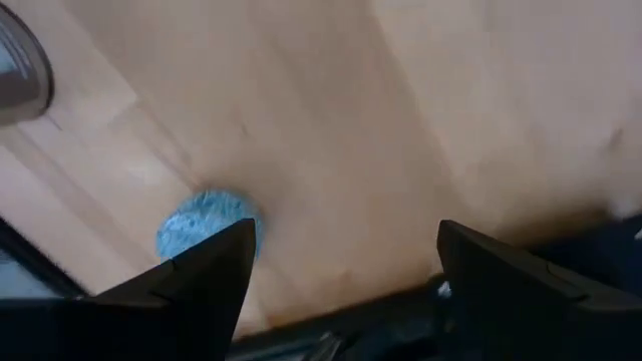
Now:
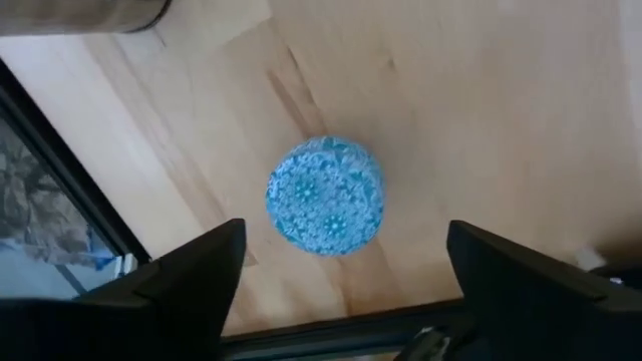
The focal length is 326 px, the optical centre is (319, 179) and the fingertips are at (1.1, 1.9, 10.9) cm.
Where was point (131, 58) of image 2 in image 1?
[32, 137]
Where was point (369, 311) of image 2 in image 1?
[286, 322]
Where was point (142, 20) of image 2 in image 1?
[34, 111]
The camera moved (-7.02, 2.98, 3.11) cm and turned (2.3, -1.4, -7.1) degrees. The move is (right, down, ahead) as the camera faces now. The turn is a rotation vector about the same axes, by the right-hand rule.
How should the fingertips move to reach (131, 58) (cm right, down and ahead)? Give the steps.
Same point in image 1: (32, 137)
Lens distortion: small
Corrected for the turn = (32, 137) rotated by (-2.3, 1.4, 7.1) degrees = (54, 117)
Disparity in x = 54 − 131 = -77 px
Pixels from centre = 54 − 319 = -265 px
Depth = (focal length × move right − pixels from centre × move ahead) ÷ disparity = (326 × (-7.02) − (-265) × 3.11) ÷ (-77) = (-2288.52 − (-824.15)) ÷ (-77) = -1464.37 ÷ (-77) = 19.0 cm
Right of the camera = (x − centre x) × depth ÷ focal length = (131 − 319) × 19.0 ÷ 326 = -11.0 cm
Down from the camera = (y − centre y) × depth ÷ focal length = (58 − 179) × 19.0 ÷ 326 = -7.1 cm
Offset = (right, down, depth) − fingertips = (-11.0, -7.1, 19.0) − (1.1, 1.9, 10.9) = (-12.1, -9.0, 8.1) cm
Would the fingertips close on that exact spot? no
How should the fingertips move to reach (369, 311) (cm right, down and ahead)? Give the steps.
Same point in image 1: (286, 322)
Lens distortion: small
Corrected for the turn = (286, 322) rotated by (-2.3, 1.4, 7.1) degrees = (275, 333)
Disparity in x = 275 − 369 = -94 px
Pixels from centre = 275 − 319 = -44 px
Depth = (focal length × move right − pixels from centre × move ahead) ÷ disparity = (326 × (-7.02) − (-44) × 3.11) ÷ (-94) = (-2288.52 − (-136.84)) ÷ (-94) = -2151.68 ÷ (-94) = 22.9 cm
Right of the camera = (x − centre x) × depth ÷ focal length = (369 − 319) × 22.9 ÷ 326 = 3.5 cm
Down from the camera = (y − centre y) × depth ÷ focal length = (311 − 179) × 22.9 ÷ 326 = 9.3 cm
Offset = (right, down, depth) − fingertips = (3.5, 9.3, 22.9) − (1.1, 1.9, 10.9) = (2.4, 7.4, 12.0) cm
Would the fingertips close on that exact spot? no
